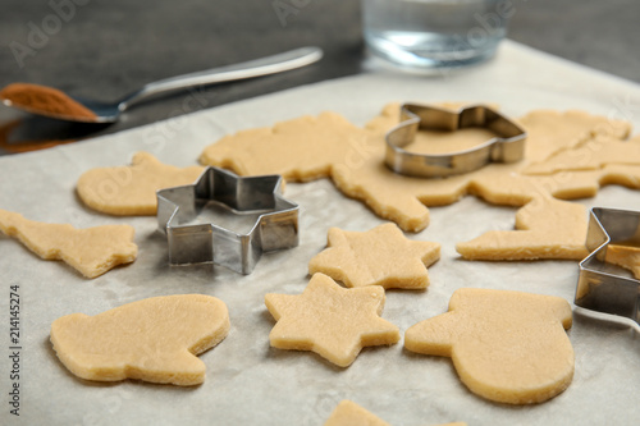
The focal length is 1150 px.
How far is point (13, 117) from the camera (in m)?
0.556
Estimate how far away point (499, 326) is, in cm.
39.6
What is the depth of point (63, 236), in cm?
44.6
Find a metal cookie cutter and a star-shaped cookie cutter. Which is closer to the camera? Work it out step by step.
Metal cookie cutter: at (451, 123), depth ≈ 53.2 cm
Star-shaped cookie cutter: at (238, 206), depth ≈ 47.0 cm
Comparison: 47.0 < 53.2
Answer: star-shaped cookie cutter
